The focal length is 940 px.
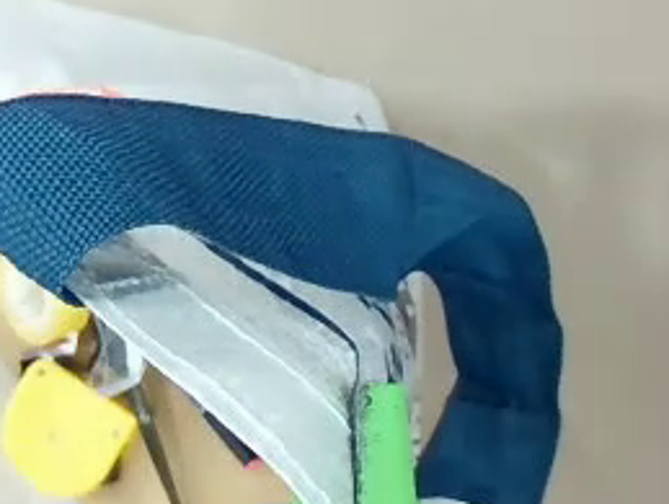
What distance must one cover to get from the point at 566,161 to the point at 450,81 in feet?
0.188

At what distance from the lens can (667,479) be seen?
327mm

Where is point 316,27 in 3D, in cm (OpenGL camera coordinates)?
(-0.8, 9.4, -38.6)

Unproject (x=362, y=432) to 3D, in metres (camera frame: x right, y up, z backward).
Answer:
(0.004, -0.026, -0.131)

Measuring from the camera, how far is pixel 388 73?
0.376 meters

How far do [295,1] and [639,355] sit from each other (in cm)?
20.2

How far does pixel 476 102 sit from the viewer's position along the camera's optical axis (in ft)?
1.196

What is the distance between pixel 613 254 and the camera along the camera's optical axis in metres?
0.342

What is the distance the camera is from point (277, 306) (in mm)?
143

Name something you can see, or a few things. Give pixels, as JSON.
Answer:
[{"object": "navy handle", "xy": [277, 189]}]

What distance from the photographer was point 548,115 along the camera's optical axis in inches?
13.93

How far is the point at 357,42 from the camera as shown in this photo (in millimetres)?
381

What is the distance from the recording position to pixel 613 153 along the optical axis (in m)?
0.344
